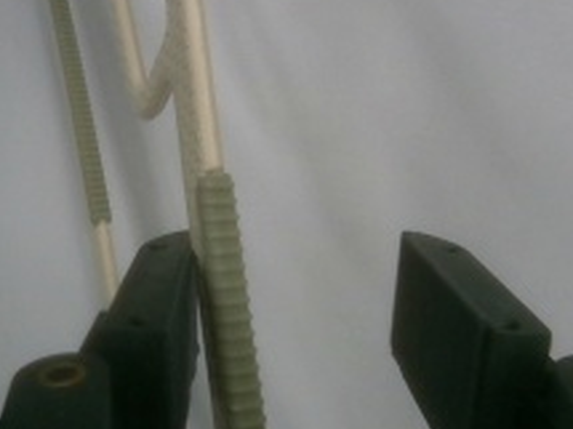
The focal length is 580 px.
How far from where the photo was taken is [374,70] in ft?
0.672

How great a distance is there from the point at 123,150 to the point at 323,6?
0.088m

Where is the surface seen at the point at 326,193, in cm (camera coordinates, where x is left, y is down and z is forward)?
(-1.3, -0.7, 19.1)

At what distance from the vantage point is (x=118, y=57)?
19.9 centimetres

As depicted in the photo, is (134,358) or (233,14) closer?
(134,358)

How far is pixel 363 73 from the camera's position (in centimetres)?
20.4

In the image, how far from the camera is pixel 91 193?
18.5 centimetres

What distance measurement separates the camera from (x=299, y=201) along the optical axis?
0.623 ft

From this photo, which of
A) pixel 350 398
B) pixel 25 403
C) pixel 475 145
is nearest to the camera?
pixel 25 403

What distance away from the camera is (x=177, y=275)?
88 millimetres

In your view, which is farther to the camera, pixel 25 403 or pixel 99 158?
pixel 99 158

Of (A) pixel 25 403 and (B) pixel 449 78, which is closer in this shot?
(A) pixel 25 403

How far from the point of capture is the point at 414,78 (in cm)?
20.5

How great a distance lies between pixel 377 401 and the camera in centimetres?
17.4

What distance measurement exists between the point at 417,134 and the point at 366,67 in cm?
2.9

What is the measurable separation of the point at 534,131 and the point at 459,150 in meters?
0.027

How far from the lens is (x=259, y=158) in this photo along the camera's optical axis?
19.3 centimetres

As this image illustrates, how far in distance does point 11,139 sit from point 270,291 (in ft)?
0.327

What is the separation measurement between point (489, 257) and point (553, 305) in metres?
0.024

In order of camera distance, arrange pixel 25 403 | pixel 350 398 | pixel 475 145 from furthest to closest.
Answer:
pixel 475 145
pixel 350 398
pixel 25 403

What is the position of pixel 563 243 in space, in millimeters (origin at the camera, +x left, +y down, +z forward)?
(-89, 10, 193)

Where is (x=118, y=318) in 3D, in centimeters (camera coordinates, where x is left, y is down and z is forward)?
(2.2, 1.4, 7.5)

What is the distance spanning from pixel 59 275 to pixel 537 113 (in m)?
0.168
